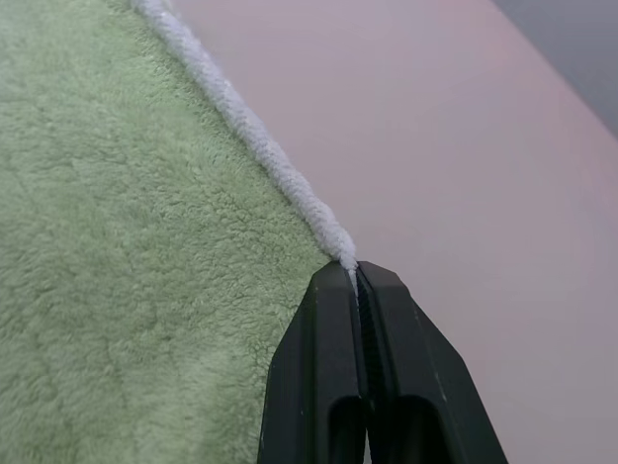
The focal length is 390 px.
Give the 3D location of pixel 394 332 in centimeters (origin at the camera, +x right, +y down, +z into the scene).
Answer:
(1.4, 1.7, 6.7)

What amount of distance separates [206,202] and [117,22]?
64 millimetres

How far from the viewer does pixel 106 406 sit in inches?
2.92

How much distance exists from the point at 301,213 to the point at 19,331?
0.07m

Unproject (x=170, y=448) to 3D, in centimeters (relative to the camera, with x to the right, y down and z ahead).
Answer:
(-2.7, 4.2, 7.4)

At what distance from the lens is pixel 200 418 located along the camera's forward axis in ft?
0.26

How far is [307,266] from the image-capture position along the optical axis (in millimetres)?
100

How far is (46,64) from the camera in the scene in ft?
0.34

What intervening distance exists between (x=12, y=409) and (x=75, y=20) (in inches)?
3.99

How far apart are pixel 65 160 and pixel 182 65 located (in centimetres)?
4.2

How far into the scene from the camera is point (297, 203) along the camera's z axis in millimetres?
103

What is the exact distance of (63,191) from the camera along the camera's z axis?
8.7 cm

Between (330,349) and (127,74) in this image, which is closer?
(330,349)

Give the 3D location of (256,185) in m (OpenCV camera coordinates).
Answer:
(-0.014, -0.012, 0.102)

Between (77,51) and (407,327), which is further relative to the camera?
(77,51)

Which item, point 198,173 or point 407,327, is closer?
point 407,327

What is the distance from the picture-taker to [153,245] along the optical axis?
89 mm

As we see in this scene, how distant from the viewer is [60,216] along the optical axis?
8.5 cm

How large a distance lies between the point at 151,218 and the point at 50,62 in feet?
0.18

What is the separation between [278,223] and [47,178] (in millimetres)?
54

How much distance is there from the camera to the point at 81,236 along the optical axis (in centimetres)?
8.5
